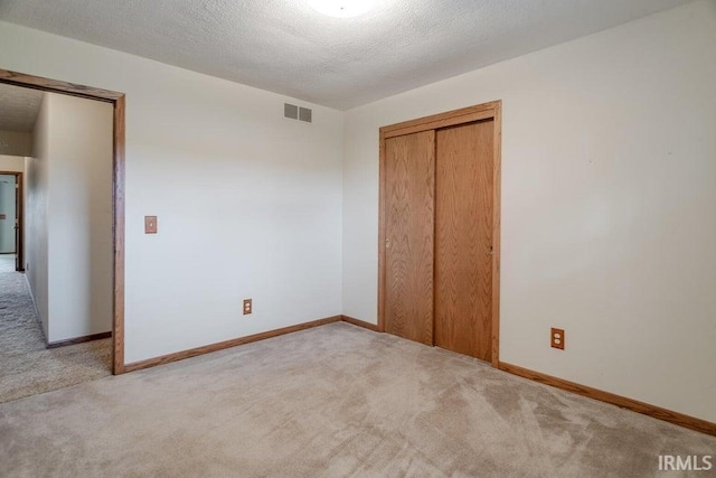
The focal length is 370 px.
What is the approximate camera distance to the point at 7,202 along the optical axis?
980 centimetres

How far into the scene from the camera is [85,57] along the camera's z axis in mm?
2516

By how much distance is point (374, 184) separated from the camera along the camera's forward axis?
380 cm

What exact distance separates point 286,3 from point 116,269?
7.02 ft

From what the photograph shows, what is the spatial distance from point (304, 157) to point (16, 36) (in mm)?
2216

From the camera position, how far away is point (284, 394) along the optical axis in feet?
7.80

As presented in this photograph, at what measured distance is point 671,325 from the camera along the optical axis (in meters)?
2.08

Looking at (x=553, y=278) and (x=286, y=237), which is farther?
(x=286, y=237)

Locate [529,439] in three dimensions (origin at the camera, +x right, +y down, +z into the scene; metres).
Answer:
(0.88, 1.03, 1.89)

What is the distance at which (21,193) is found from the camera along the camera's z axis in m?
7.61

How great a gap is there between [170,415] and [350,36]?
99.8 inches

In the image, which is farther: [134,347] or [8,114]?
[8,114]

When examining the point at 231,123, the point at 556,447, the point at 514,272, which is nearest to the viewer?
the point at 556,447

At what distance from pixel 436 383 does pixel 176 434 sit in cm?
163

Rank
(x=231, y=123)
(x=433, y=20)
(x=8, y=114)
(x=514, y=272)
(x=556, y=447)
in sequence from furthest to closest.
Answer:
(x=8, y=114) > (x=231, y=123) > (x=514, y=272) > (x=433, y=20) > (x=556, y=447)

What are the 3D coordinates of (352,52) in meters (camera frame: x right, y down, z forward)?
(-0.04, -1.31, 2.58)

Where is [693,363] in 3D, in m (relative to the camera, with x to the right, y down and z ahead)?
(1.83, 0.68, 2.01)

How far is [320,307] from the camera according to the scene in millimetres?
3973

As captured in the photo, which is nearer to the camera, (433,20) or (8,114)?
(433,20)

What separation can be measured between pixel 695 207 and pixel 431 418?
186 centimetres

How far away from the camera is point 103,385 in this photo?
2.47 m

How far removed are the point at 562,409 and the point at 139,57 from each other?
3732 millimetres

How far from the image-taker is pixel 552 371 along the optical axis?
2539 millimetres
